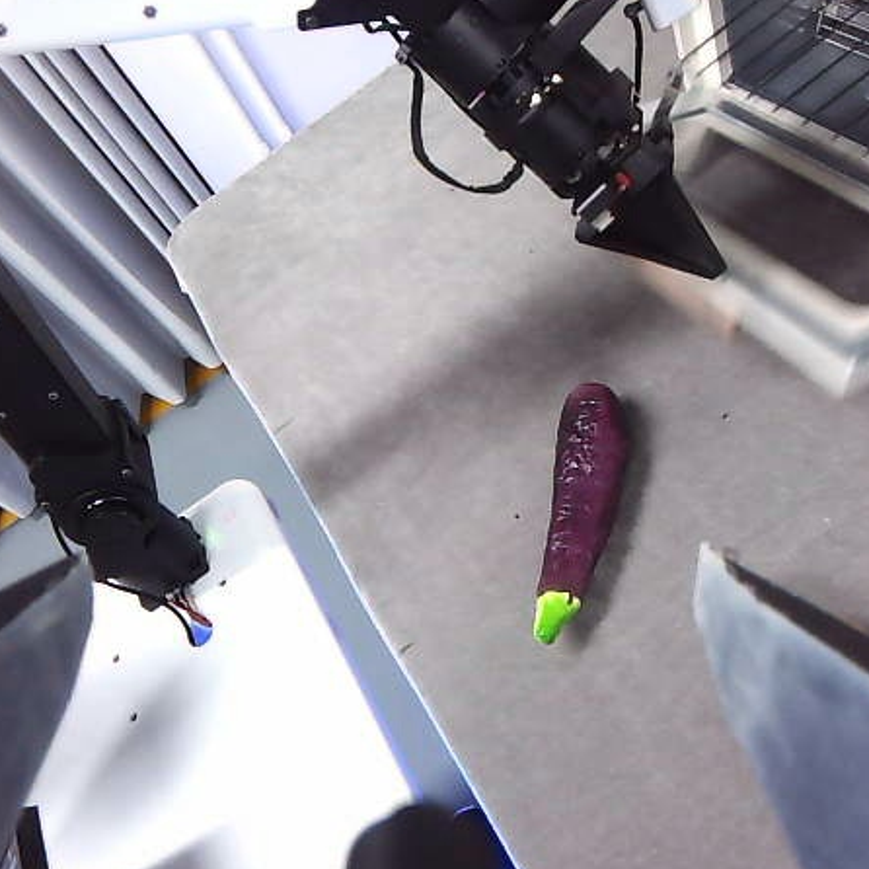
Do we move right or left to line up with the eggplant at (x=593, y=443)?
Easy: right.
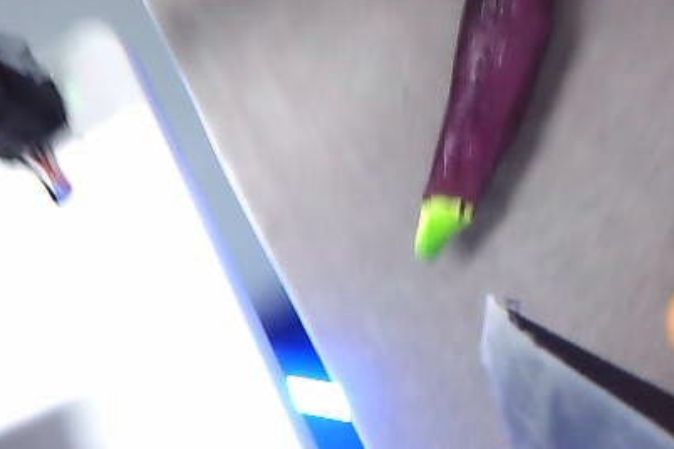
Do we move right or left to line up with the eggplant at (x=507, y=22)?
Easy: right.
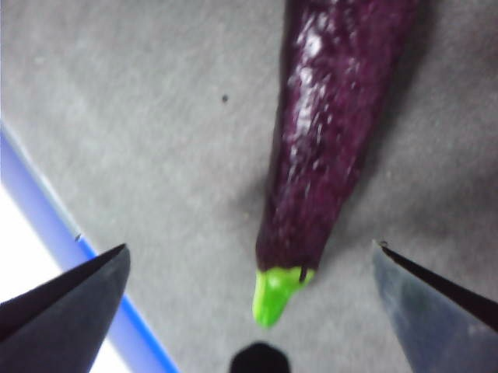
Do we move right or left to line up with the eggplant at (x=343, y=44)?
Easy: right.
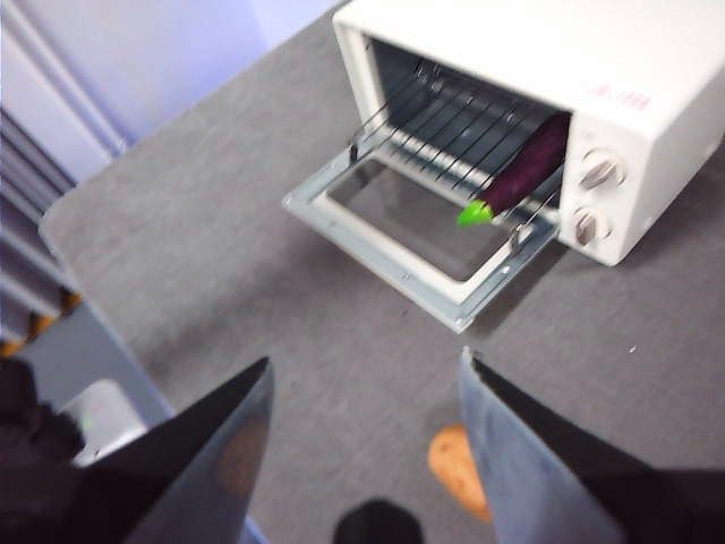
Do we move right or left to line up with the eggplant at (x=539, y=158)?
Easy: right.
